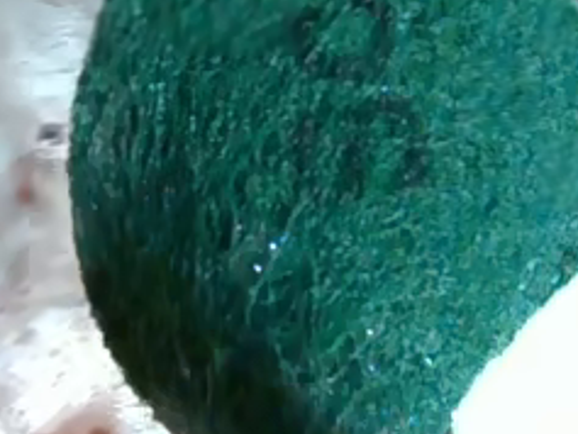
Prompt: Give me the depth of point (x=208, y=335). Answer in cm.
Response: Roughly 7.3 centimeters.

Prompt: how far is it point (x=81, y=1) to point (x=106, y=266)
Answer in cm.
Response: The distance is about 19.2 centimeters.

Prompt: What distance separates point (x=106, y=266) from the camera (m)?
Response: 0.080 meters, roughly.

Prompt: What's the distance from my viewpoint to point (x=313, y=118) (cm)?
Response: I'd say 7.4 centimeters.

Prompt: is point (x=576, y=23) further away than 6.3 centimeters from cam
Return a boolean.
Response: True

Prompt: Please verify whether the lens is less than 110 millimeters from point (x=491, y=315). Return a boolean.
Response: True

